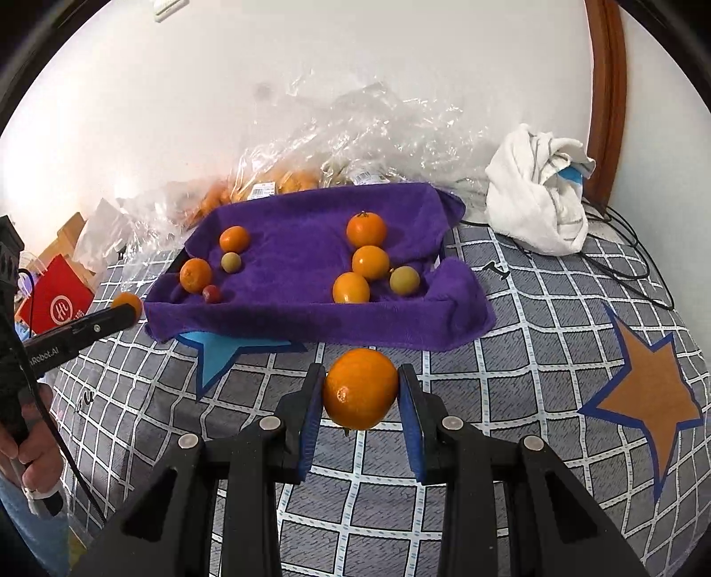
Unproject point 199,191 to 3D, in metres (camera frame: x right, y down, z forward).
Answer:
(-0.305, -0.208, 0.420)

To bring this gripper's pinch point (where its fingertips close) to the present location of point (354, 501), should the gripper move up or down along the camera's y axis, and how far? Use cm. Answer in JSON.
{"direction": "down", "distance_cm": 8.8}

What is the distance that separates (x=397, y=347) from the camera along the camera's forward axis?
21.3cm

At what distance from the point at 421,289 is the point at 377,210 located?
0.496 ft

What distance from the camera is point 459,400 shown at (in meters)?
0.17

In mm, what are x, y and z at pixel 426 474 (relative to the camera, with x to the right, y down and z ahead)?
(17, 46, 61)

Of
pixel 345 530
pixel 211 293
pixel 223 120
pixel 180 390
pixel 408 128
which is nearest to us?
pixel 345 530

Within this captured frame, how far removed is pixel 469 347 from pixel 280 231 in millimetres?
276

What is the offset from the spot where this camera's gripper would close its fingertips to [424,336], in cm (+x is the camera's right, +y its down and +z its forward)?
(4.6, -1.1, 7.2)

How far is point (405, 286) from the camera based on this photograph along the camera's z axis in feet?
0.74

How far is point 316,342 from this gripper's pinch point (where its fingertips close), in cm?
10.7

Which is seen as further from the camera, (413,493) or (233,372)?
(233,372)

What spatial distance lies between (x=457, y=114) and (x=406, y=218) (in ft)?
0.57

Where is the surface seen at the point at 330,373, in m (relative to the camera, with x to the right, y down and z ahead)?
(-0.012, 0.029, 0.106)

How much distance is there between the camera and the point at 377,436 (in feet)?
0.55

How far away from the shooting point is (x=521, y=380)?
0.17 m

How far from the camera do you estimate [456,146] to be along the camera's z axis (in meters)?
0.36

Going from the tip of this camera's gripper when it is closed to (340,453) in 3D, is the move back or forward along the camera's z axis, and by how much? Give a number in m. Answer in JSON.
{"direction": "forward", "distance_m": 0.033}

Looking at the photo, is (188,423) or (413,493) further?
(188,423)

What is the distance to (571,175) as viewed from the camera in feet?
0.90

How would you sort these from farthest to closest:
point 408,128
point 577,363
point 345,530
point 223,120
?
point 223,120
point 408,128
point 577,363
point 345,530

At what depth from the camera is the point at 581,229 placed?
0.769 ft

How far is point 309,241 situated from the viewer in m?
0.32

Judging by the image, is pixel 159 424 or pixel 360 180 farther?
pixel 360 180

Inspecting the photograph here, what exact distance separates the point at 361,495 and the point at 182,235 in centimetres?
45.1

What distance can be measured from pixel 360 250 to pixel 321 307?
7.5 cm

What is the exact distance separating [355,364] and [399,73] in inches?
18.48
